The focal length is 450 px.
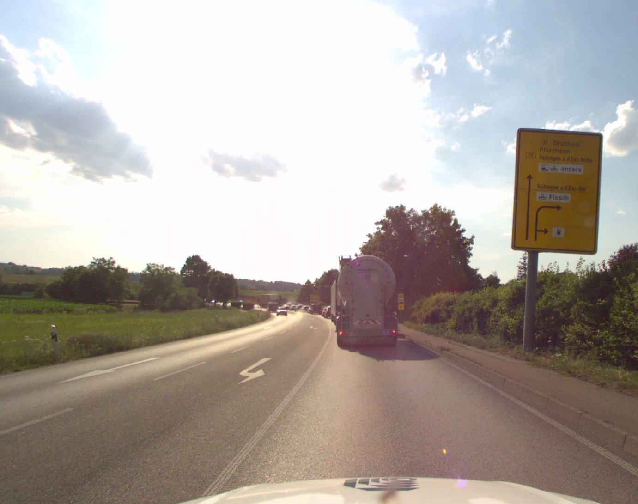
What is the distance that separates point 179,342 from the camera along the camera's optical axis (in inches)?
847

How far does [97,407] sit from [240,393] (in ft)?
7.30

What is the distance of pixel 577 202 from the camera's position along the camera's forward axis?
40.8 feet

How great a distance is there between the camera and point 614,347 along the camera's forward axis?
8.42 m

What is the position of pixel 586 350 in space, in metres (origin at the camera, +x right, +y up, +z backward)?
(5.98, -2.12, -9.11)

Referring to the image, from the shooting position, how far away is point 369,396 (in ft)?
24.6

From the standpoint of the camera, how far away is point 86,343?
15.7 meters

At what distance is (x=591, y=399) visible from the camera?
19.7 ft

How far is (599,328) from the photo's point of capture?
30.7ft

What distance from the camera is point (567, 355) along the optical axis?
10.6 metres

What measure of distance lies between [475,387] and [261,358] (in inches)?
307

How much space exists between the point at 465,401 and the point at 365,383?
2.58 meters

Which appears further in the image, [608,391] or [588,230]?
[588,230]

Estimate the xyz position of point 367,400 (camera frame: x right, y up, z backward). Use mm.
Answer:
(832, -2422, -7151)

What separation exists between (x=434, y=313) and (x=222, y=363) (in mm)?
17832

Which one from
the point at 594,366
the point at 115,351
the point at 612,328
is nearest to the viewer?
the point at 594,366

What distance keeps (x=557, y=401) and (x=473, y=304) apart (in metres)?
15.7

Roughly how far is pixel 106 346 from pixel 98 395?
8497 mm

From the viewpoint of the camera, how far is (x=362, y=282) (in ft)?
59.9

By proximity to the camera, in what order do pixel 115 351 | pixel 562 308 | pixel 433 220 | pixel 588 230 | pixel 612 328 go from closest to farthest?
pixel 612 328, pixel 562 308, pixel 588 230, pixel 115 351, pixel 433 220

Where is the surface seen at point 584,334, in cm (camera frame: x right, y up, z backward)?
(625, -186, -967)

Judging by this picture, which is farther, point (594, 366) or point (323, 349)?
point (323, 349)

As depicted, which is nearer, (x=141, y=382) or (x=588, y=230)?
(x=141, y=382)
